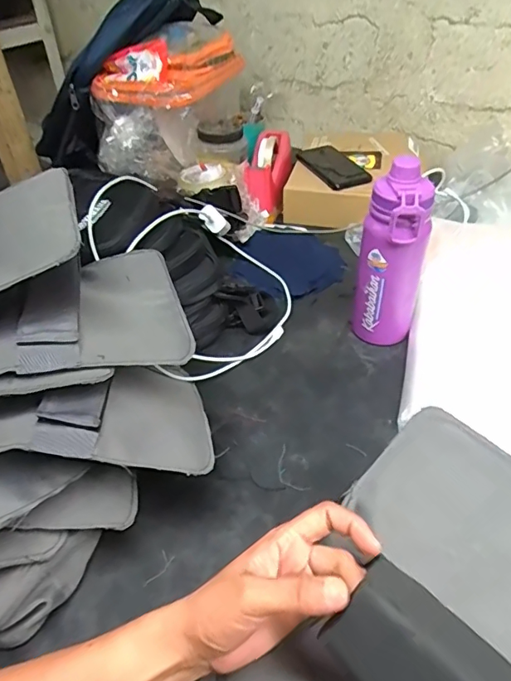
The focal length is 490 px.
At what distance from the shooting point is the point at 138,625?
1.003 ft

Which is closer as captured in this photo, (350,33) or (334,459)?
(334,459)

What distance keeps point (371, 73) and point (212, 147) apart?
0.42 m

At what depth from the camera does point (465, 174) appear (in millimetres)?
882

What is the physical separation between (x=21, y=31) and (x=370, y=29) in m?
0.90

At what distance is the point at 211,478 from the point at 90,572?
141 millimetres

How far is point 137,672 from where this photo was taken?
11.54 inches

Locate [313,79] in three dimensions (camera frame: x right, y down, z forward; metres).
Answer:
(0.135, -0.601, 1.130)

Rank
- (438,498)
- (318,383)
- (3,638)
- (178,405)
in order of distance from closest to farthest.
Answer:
(438,498)
(3,638)
(178,405)
(318,383)

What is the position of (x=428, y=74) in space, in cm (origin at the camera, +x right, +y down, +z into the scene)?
(35.1, -54.0, 99.6)

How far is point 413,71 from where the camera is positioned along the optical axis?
101.2 centimetres

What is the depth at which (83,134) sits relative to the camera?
1.02m

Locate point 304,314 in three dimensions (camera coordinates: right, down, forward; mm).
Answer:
(71, -38, 716)

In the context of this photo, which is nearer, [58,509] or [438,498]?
[438,498]

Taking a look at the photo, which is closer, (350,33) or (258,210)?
(258,210)

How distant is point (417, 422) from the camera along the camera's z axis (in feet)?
1.19

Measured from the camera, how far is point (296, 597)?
0.893ft

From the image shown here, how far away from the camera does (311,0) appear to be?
3.427ft

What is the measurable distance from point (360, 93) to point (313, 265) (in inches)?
21.13

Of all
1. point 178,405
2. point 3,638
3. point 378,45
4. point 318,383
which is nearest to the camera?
point 3,638

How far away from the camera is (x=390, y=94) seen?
1.06 m

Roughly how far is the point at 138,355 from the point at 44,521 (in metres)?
0.16

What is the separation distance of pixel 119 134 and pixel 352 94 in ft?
1.79
